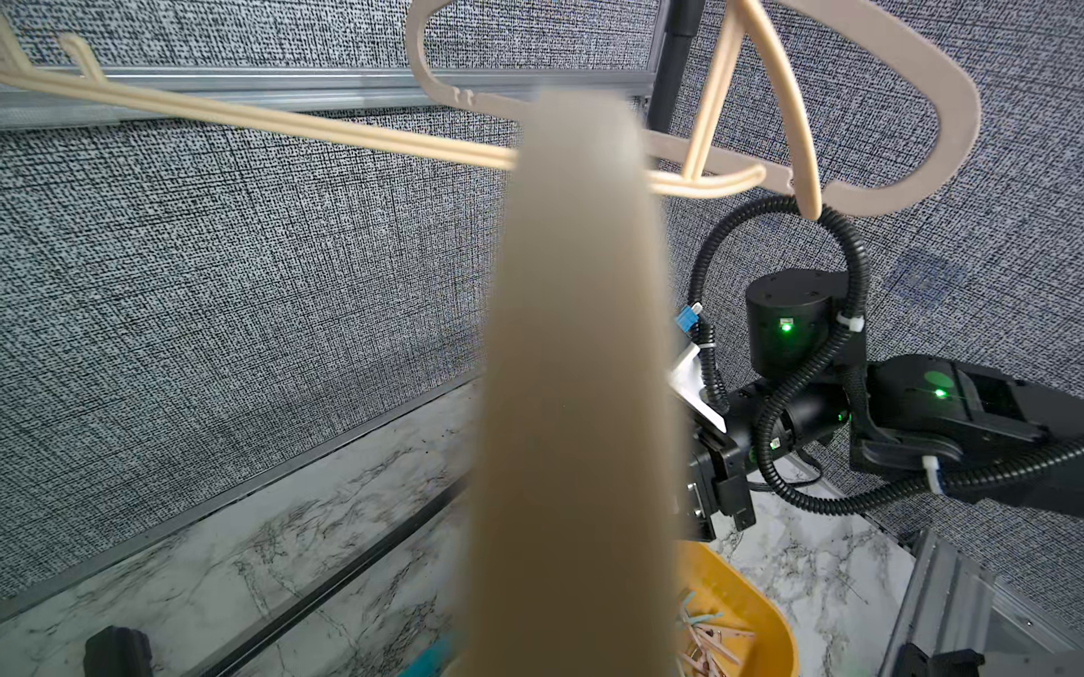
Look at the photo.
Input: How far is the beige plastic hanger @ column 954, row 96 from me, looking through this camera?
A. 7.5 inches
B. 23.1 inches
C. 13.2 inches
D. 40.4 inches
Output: A
